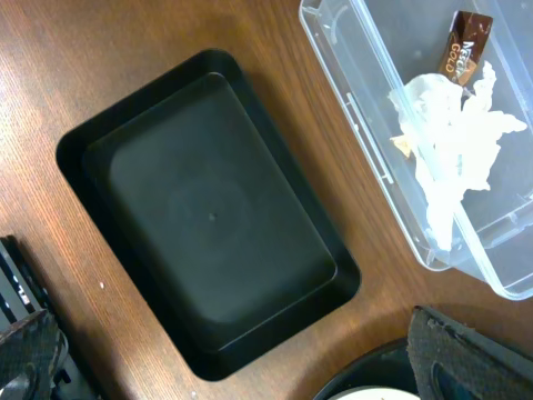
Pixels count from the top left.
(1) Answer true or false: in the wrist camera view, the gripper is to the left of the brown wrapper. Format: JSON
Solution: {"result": "true"}
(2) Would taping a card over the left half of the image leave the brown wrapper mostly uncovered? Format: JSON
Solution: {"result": "yes"}
